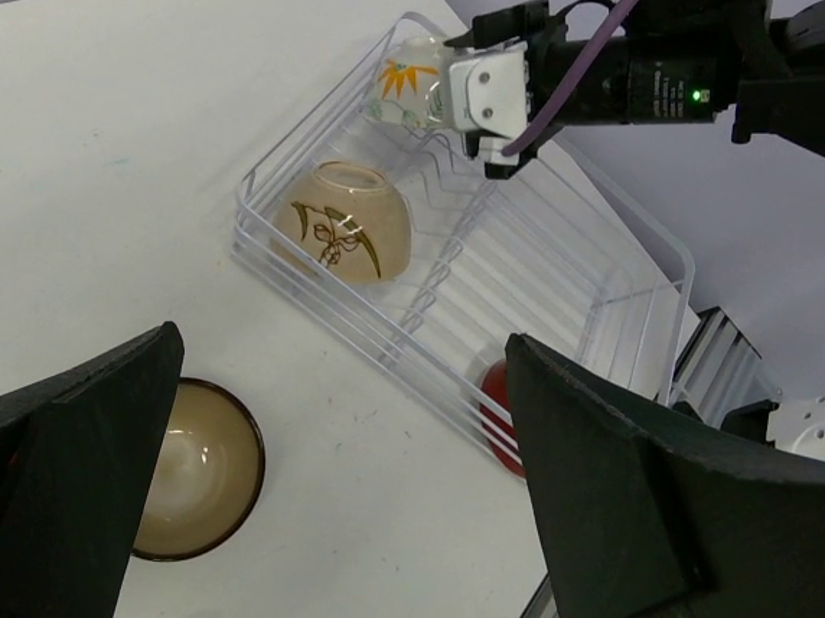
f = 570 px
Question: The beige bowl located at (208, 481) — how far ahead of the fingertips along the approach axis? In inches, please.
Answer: 2.4

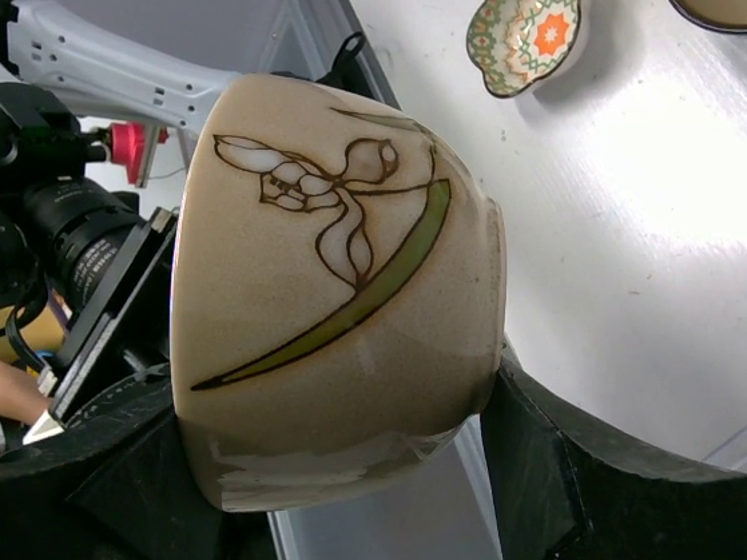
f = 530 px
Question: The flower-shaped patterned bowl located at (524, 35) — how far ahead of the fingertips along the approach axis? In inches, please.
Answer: 12.6

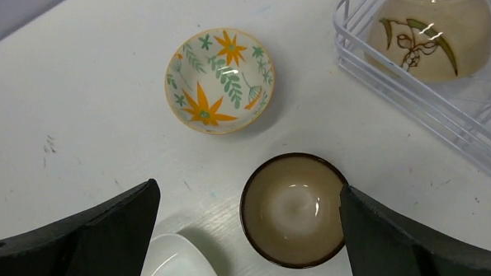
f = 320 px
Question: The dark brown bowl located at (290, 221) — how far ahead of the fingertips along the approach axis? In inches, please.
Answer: 3.6

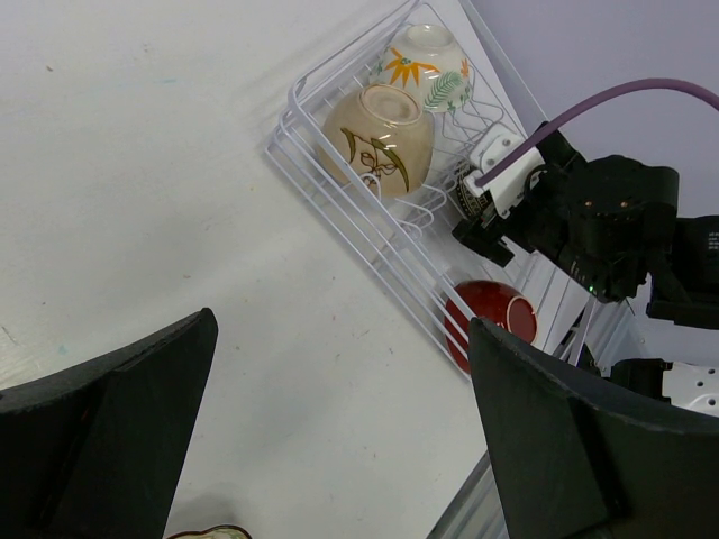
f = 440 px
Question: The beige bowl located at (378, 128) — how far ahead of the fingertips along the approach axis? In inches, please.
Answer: 10.2

